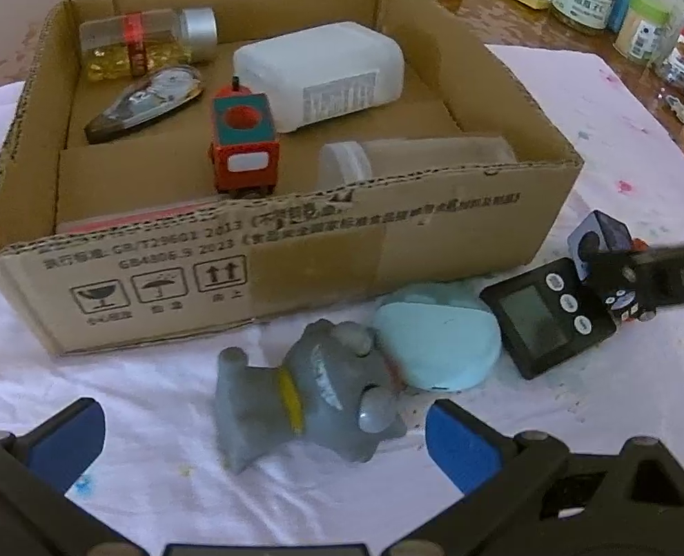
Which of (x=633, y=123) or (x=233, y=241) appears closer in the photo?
(x=233, y=241)

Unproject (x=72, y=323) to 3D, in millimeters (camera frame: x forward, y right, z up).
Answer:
(190, -110, -19)

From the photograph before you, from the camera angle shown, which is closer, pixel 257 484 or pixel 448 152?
pixel 257 484

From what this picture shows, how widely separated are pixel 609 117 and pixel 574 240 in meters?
0.213

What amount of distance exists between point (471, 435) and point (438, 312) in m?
0.114

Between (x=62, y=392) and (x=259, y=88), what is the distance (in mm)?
188

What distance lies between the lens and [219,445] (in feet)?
0.651

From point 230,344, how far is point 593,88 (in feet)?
1.318

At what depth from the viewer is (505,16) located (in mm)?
488

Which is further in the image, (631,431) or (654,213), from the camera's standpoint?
(654,213)

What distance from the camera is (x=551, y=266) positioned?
0.879 feet

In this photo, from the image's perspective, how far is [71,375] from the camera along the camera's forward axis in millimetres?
203

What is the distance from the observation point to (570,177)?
21.3 cm

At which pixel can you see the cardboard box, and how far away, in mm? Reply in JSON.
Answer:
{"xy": [271, 260], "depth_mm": 197}

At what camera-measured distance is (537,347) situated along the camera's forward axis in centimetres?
23.8

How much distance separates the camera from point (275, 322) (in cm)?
23.4

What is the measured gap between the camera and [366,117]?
0.986 feet

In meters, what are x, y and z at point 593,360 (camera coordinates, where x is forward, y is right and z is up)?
(0.246, 0.134, -0.042)
